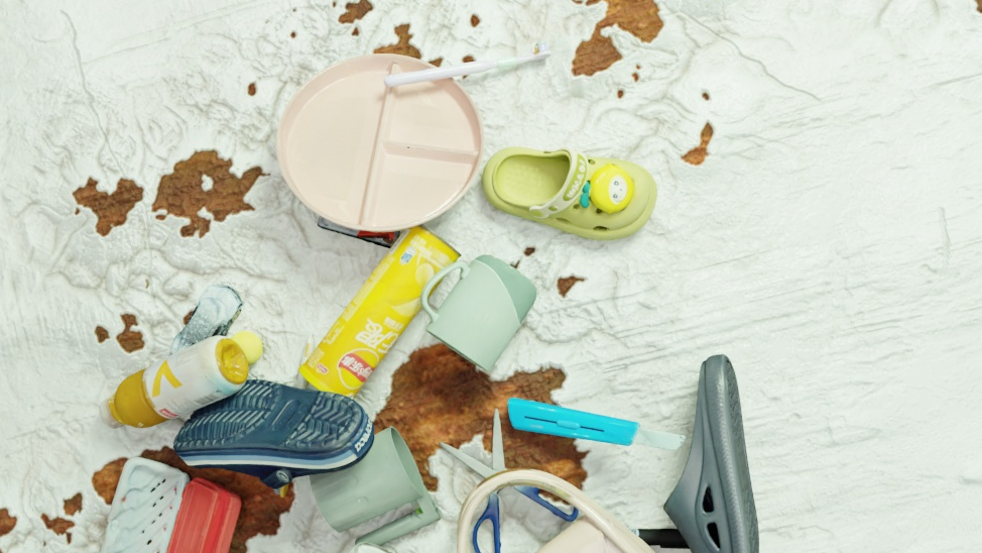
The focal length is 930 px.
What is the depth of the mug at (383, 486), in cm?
101.7
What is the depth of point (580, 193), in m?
0.959
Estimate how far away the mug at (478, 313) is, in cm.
99.8
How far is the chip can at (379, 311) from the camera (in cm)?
102.5
